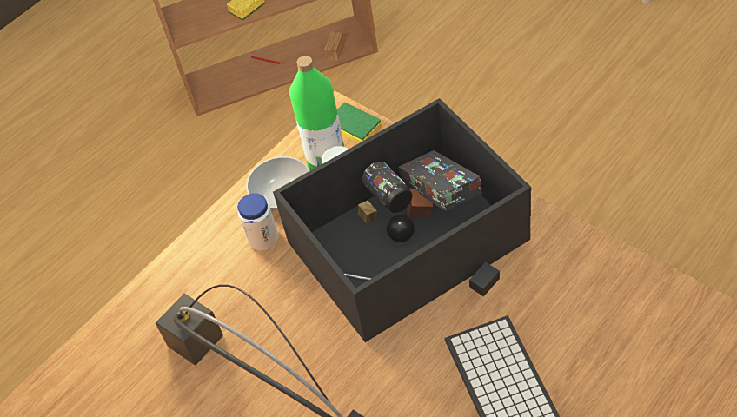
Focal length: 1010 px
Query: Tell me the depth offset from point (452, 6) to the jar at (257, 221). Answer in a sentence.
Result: Depth difference is -1.59 m.
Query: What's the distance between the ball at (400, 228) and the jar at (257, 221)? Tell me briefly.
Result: Around 0.29 m.
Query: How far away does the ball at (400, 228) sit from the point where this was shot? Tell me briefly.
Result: About 2.03 m from the camera.
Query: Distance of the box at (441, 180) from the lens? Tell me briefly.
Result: Looks like 1.99 m.
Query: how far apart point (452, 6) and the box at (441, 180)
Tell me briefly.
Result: Around 1.77 m, point to point.
